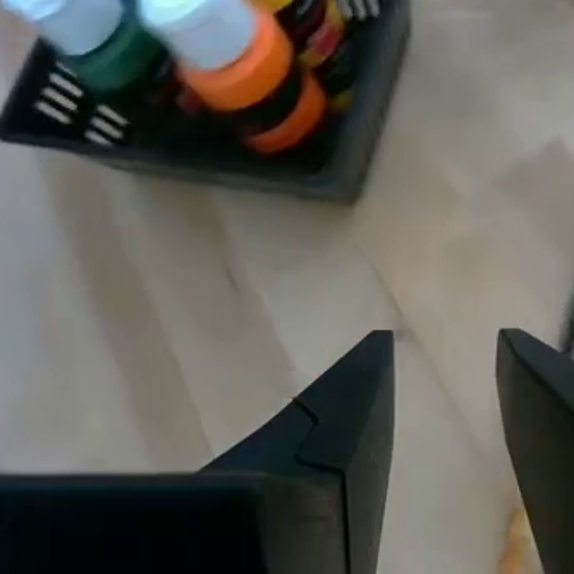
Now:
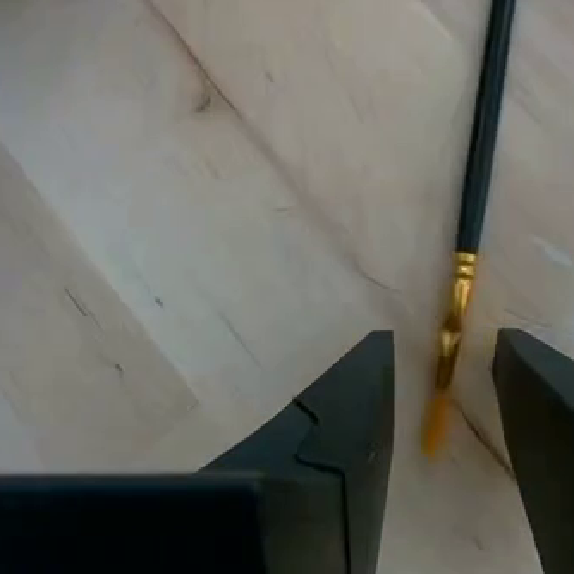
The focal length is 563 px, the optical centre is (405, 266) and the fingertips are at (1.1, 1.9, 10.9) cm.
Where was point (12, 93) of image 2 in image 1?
[289, 309]
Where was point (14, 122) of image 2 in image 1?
[287, 323]
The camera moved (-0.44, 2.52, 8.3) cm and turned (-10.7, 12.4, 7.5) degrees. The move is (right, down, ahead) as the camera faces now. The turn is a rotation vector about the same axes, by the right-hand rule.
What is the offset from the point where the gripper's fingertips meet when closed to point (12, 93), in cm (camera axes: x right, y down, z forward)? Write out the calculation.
Match in image 1: (289, 309)
Lens distortion: small
With the camera's turn undone = (289, 309) rotated by (10.7, -12.4, -7.5) degrees = (154, 227)
Parallax in x = 154 − 12 = 142 px
Pixels from centre = 154 − 405 = -251 px
Depth = (focal length × move right − pixels from centre × move ahead) ÷ parallax = (563 × (-0.44) − (-251) × 8.3) ÷ 142 = (-247.72 − (-2083.3)) ÷ 142 = 1835.58 ÷ 142 = 12.9 cm
Right of the camera = (x − centre x) × depth ÷ focal length = (12 − 405) × 12.9 ÷ 563 = -9.0 cm
Down from the camera = (y − centre y) × depth ÷ focal length = (93 − 266) × 12.9 ÷ 563 = -4.0 cm
Offset = (right, down, depth) − fingertips = (-9.0, -4.0, 12.9) − (1.1, 1.9, 10.9) = (-10.1, -5.9, 2.0) cm
Between the fingers? no
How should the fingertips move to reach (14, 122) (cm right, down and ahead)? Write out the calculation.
Match in image 1: (287, 323)
Lens distortion: small
With the camera's turn undone = (287, 323) rotated by (10.7, -12.4, -7.5) degrees = (155, 242)
Parallax in x = 155 − 14 = 141 px
Pixels from centre = 155 − 405 = -250 px
Depth = (focal length × move right − pixels from centre × move ahead) ÷ parallax = (563 × (-0.44) − (-250) × 8.3) ÷ 141 = (-247.72 − (-2075)) ÷ 141 = 1827.28 ÷ 141 = 13.0 cm
Right of the camera ≈ -9.2 cm
Down from the camera ≈ -3.4 cm
Offset = (right, down, depth) − fingertips = (-9.2, -3.4, 13.0) − (1.1, 1.9, 10.9) = (-10.3, -5.3, 2.1) cm
Between the fingers? no
